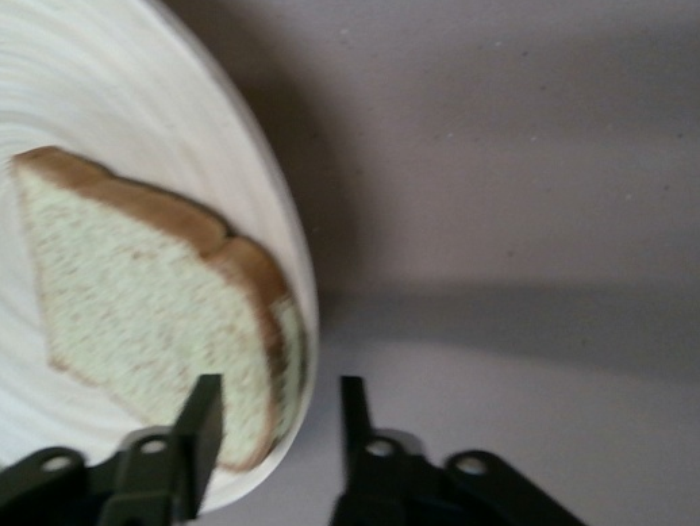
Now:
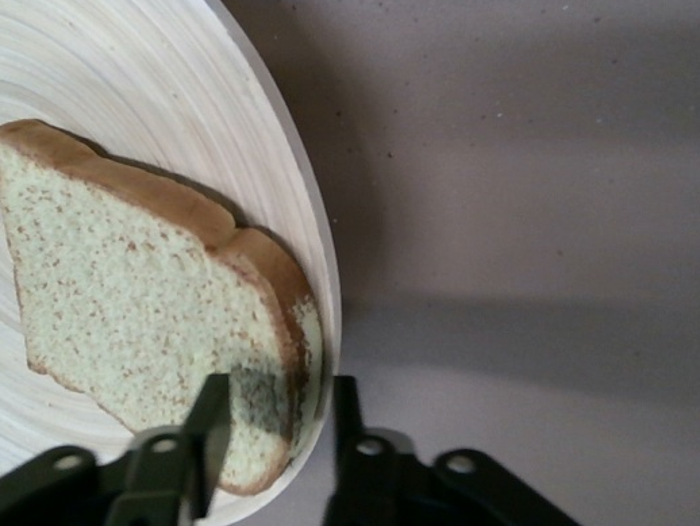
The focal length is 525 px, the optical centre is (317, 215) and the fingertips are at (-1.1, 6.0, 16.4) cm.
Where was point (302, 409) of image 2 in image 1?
[284, 391]
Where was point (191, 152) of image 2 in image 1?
[185, 173]
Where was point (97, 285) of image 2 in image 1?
[108, 290]
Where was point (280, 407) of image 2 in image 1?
[265, 390]
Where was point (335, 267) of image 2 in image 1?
[311, 268]
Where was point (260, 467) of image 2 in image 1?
[250, 446]
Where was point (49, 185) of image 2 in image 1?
[65, 204]
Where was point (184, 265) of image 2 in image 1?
[181, 270]
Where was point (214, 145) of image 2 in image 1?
[204, 167]
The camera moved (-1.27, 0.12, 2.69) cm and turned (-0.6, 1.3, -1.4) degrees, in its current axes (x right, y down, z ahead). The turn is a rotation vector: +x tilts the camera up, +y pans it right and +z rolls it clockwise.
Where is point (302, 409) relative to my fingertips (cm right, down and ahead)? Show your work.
Match in image 1: (284, 391)
Lens distortion: small
With the camera's turn undone = (284, 391) rotated by (0.6, -1.3, 1.4) degrees = (268, 384)
Shift in x = 268 - 302 = -34 px
Pixels from centre = 268 - 317 = -49 px
Depth = (focal length * move right - pixels from centre * move ahead) / shift = (525 * (-1.27) - (-49) * 2.69) / (-34) = (-666.75 - (-131.81)) / (-34) = -534.94 / (-34) = 15.7 cm
Right of the camera = (x - centre x) * depth / focal length = (302 - 317) * 15.7 / 525 = -0.4 cm
Down from the camera = (y - centre y) * depth / focal length = (409 - 215) * 15.7 / 525 = 5.8 cm
From the fingertips = (right, down, depth) - fingertips = (-0.4, 5.8, 15.7) - (-1.1, 6.0, 16.4) = (0.7, -0.2, -0.7) cm
Would closing now pinch that exact spot? yes
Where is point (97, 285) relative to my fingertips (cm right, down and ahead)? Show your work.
Match in image 1: (108, 290)
Lens distortion: small
With the camera's turn undone = (108, 290) rotated by (0.6, -1.3, 1.4) degrees = (93, 280)
Shift in y = 280 - 285 = -5 px, too small to triangulate
Depth by eye ≈ 18.5 cm
Right of the camera = (x - centre x) * depth / focal length = (97 - 317) * 18.5 / 525 = -7.8 cm
Down from the camera = (y - centre y) * depth / focal length = (285 - 215) * 18.5 / 525 = 2.5 cm
From the fingertips = (right, down, depth) - fingertips = (-7.8, 2.5, 18.5) - (-1.1, 6.0, 16.4) = (-6.7, -3.5, 2.1) cm
Would closing now pinch that exact spot? no
